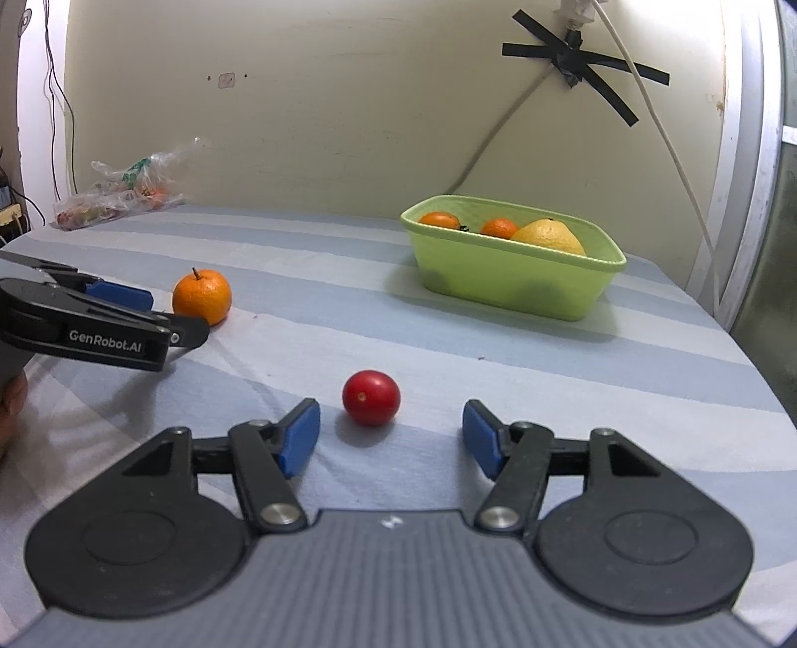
By the rule that equal-sized things look smaller with distance, which of two equal-sized objects at these positions would seem smallest, the cherry tomato located at (371, 397) or the large yellow fruit located at (548, 237)?
Answer: the large yellow fruit
Trimming one side off the image so that the crumpled plastic bag located at (120, 200) stays in, which side goes, the left or right?
Answer: right
